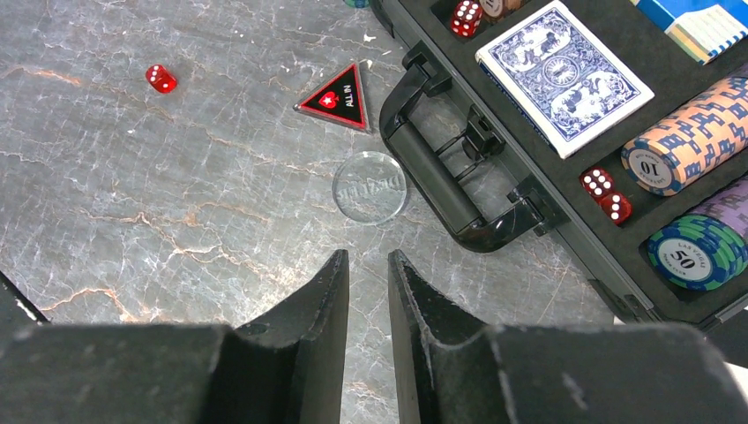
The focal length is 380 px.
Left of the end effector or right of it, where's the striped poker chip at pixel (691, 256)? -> right
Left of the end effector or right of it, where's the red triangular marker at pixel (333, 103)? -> left
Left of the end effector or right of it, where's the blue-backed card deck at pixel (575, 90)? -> right
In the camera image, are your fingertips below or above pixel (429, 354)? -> above
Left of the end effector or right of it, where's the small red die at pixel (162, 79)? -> left
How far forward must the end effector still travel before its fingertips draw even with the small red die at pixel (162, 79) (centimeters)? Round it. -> 22
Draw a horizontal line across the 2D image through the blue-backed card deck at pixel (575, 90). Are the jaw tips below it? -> yes
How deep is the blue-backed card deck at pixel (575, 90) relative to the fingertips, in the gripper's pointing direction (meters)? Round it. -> 0.13
